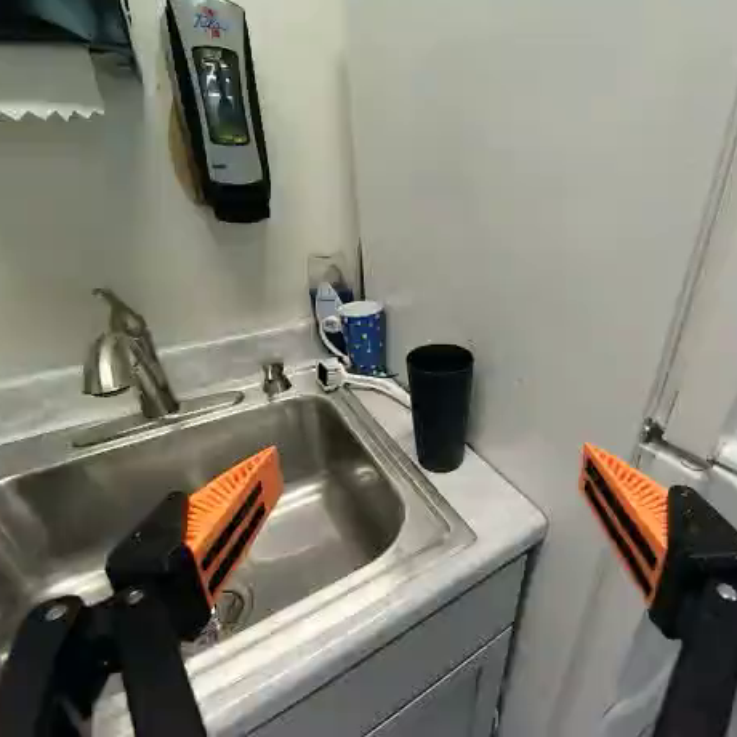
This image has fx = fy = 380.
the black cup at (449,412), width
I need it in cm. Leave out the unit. 7.3
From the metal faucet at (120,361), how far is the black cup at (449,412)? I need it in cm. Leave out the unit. 39.3
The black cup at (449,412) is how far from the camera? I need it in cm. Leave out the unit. 48.7
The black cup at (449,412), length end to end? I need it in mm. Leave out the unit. 176
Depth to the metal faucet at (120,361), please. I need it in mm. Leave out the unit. 441
